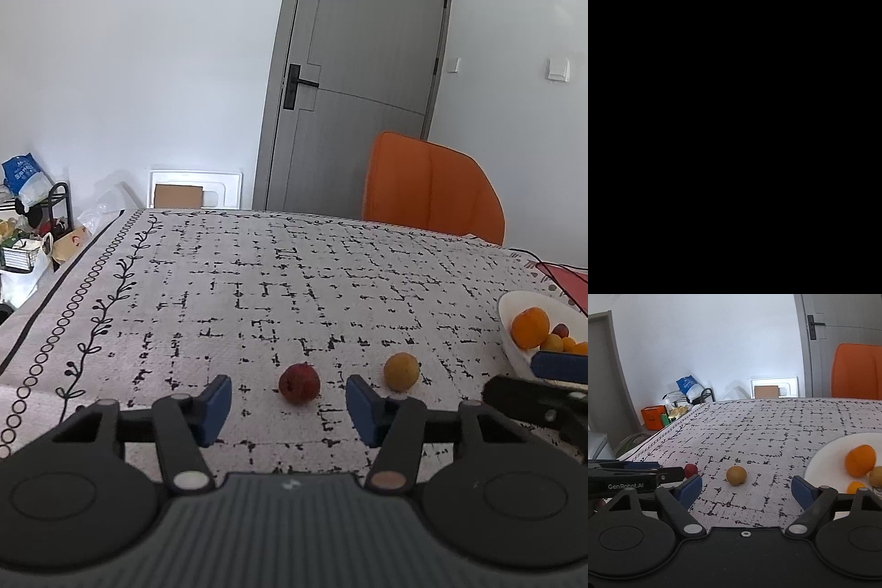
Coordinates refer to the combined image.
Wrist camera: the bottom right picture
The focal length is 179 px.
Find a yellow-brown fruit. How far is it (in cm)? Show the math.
Position in the image: (736, 475)
Edge pixels: (725, 475), (747, 475)
Size in the image = 747 - 725 = 22 px
Physical size ≈ 2.8 cm
Distance = focal length × physical size / size in the image = 179 × 2.8 / 22 = 22.8 cm
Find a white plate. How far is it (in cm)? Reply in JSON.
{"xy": [825, 454], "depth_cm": 20.4}
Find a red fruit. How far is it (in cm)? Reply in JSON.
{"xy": [690, 469], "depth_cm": 25.0}
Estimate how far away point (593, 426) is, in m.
1.745
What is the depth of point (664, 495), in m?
0.080
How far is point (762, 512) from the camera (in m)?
0.187
